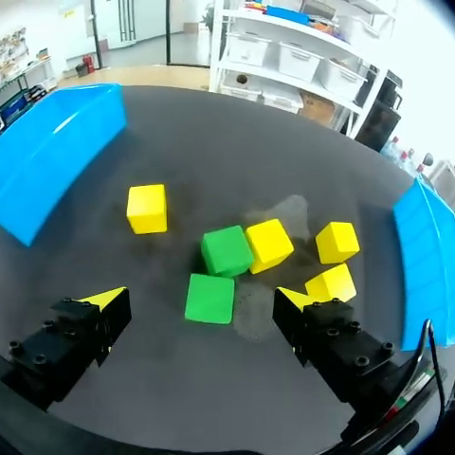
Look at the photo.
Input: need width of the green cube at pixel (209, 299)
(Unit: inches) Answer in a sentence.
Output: The green cube at pixel (209, 299) is approximately 1.1 in in width.
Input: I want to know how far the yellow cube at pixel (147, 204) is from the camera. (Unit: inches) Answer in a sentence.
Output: The estimated depth of the yellow cube at pixel (147, 204) from the camera is 6.0 in.
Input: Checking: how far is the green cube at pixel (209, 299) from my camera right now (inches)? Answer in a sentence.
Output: Seen from the camera, the green cube at pixel (209, 299) lies at a depth of 4.6 in.
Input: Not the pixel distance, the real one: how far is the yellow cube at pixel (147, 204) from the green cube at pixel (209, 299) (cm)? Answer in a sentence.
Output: The segment joining the yellow cube at pixel (147, 204) and the green cube at pixel (209, 299) has a length of 8.6 cm.
